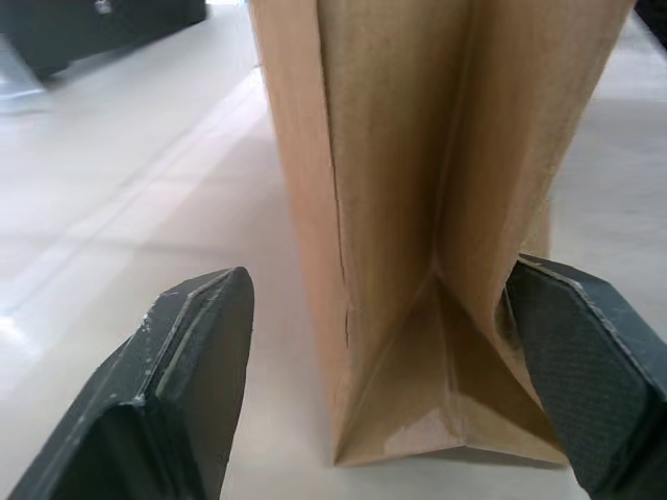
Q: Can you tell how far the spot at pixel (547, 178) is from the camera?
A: 69 millimeters
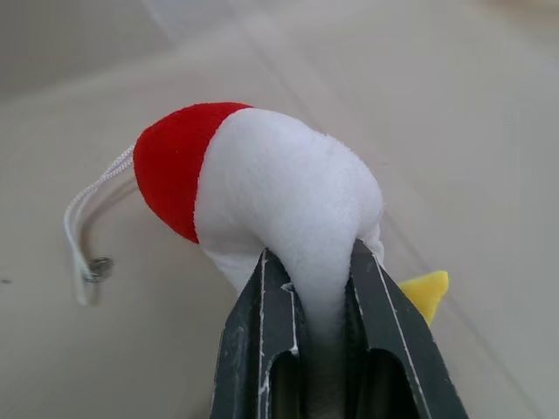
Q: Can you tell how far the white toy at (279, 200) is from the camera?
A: 71 millimeters
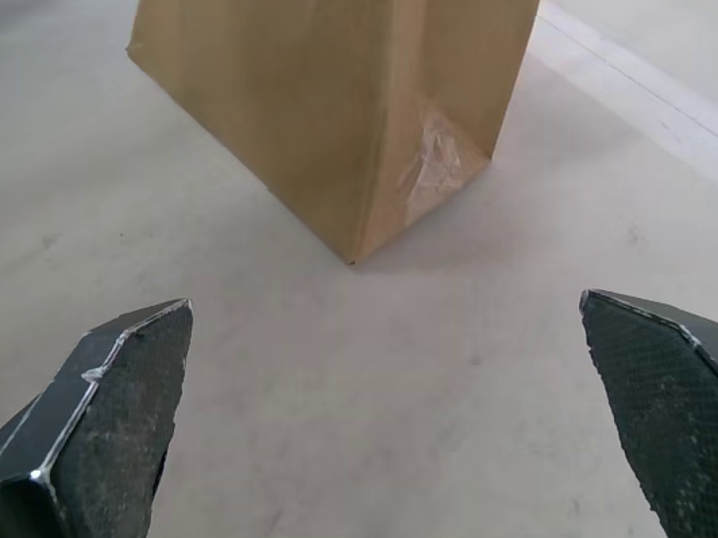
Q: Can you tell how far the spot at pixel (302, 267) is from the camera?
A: 227 millimeters
